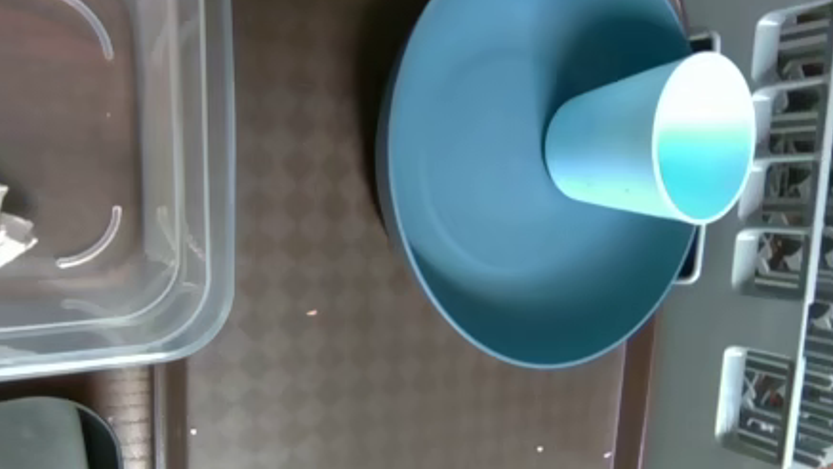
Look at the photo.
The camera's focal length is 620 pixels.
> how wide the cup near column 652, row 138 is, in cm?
9.9 centimetres
